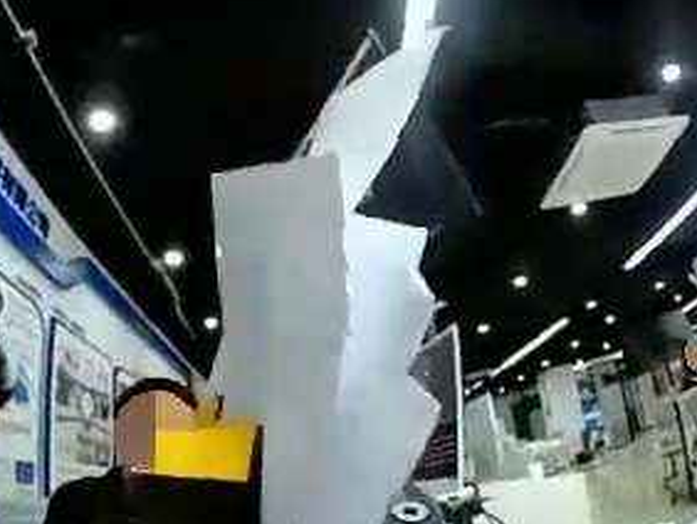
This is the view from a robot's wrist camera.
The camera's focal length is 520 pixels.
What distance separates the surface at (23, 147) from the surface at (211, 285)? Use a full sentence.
Measured in 3D, the distance from the surface at (23, 147) to the surface at (211, 285) is 8.2ft.
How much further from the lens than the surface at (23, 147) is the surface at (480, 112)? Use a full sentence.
Measured from the camera, the surface at (480, 112) sits behind the surface at (23, 147) by 2.6ft.
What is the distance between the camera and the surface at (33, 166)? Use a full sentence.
From where the picture was taken, the surface at (33, 166) is about 7.8ft away.
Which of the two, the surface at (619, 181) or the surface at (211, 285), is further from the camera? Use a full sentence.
Of the surface at (619, 181) and the surface at (211, 285), the more remote from the camera is the surface at (211, 285).
